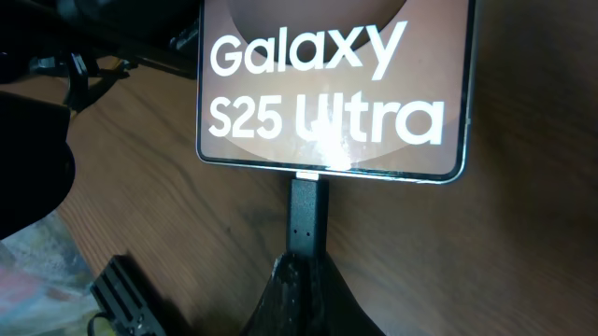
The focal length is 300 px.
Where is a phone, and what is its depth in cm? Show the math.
Position in the image: (334, 78)
Edges: (198, 85), (470, 91)
Apparent size = sqrt((470 - 198)**2 + (91 - 85)**2) = 272 px
Physical size ~ 7.6 cm
Distance from the camera = focal length * physical size / apparent size = 300 * 7.6 / 272 = 8.4 cm
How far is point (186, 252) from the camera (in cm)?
41.5
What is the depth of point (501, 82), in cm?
33.3
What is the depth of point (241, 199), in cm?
40.8
